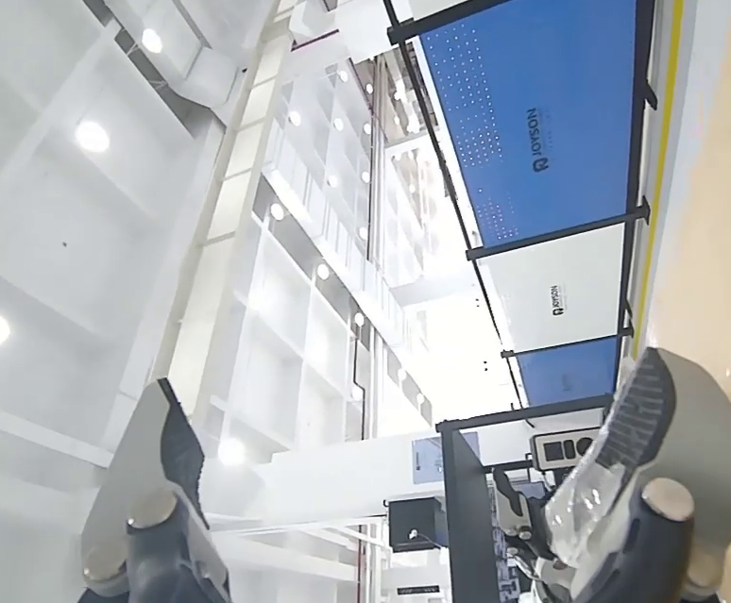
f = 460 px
distance from camera to pixel (723, 500) in m? Return JSON. Answer: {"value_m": 0.070}
Let me know the depth of pixel (151, 557). Use m. Return JSON. Answer: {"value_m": 0.073}
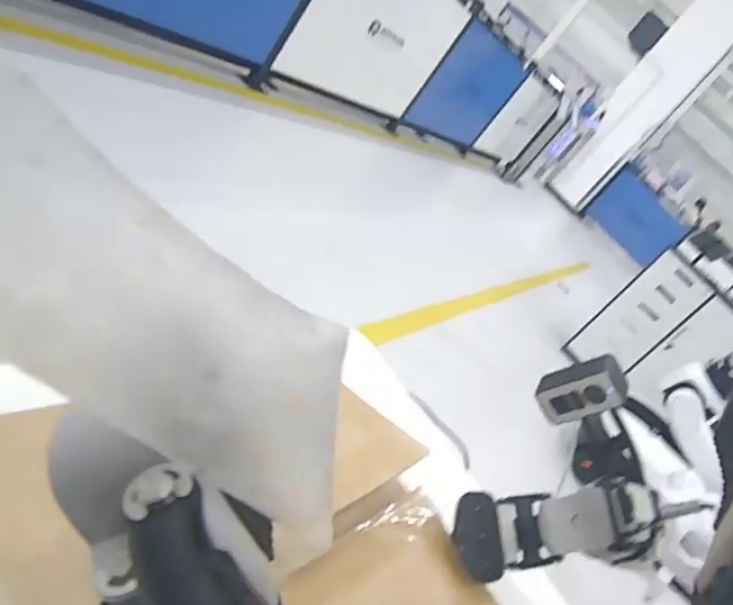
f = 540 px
distance from camera to pixel (675, 25) in m? Return JSON. Answer: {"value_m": 5.407}
Let me know the depth of pixel (510, 173). Use m. Return JSON. Answer: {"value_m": 5.678}
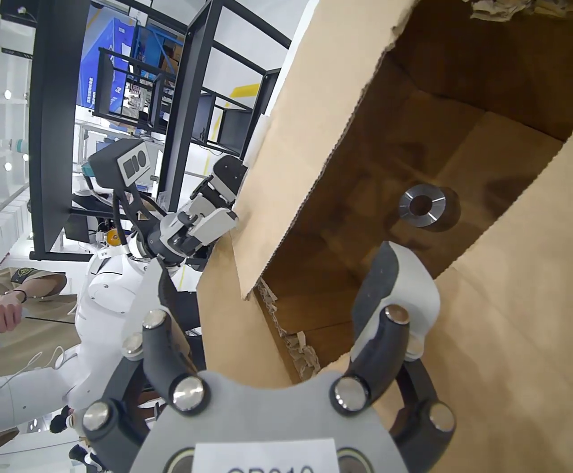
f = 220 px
distance from camera to pixel (233, 346) in m? Return JSON. Answer: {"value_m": 0.206}
Let me know the depth of pixel (415, 404). Use m. Return JSON. Answer: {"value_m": 0.067}
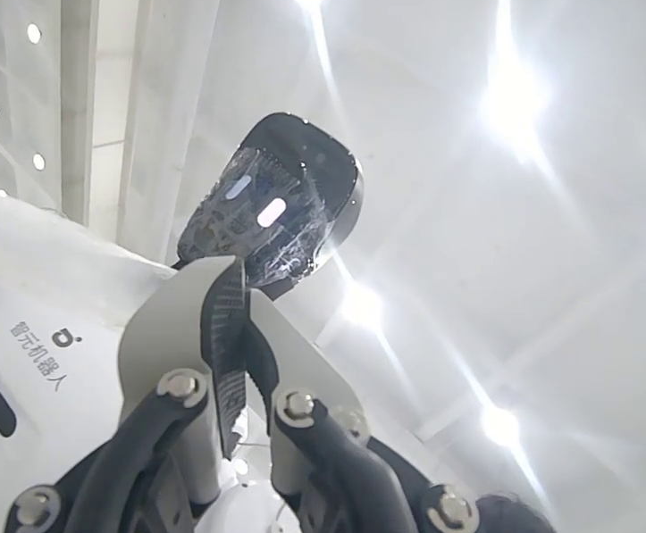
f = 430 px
distance from camera to pixel (440, 513) in m? Return JSON. Answer: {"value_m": 0.072}
Let me know the depth of pixel (631, 257). Use m. Return JSON. Answer: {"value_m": 3.318}
